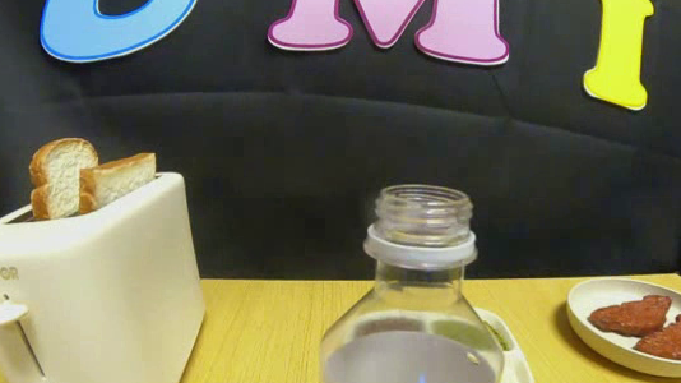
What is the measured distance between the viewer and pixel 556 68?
0.59 m

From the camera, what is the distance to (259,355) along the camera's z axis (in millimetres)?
324

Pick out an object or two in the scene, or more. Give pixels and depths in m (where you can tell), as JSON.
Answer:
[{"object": "small white dish", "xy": [510, 358]}, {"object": "white toaster", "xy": [82, 305], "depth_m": 0.184}]

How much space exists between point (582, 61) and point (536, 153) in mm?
212

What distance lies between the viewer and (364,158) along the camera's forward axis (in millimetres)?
571

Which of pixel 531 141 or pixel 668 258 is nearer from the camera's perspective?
pixel 531 141

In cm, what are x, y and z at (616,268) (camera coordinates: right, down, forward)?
(54.3, 15.7, 68.4)

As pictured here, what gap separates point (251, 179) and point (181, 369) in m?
0.32

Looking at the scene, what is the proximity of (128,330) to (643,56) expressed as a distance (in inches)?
34.99

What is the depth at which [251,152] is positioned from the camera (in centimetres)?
54.9

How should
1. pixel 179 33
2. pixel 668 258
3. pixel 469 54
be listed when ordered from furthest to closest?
pixel 668 258 → pixel 469 54 → pixel 179 33

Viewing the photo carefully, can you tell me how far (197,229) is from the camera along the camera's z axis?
55.4cm

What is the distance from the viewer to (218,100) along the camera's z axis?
53.1cm

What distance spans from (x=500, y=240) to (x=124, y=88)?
62.3 cm

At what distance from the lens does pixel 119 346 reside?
0.20 m

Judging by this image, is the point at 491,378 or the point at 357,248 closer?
the point at 491,378

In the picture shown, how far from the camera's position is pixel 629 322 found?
34.0cm

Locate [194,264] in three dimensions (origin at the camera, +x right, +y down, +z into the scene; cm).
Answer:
(-14.3, 7.5, 38.3)
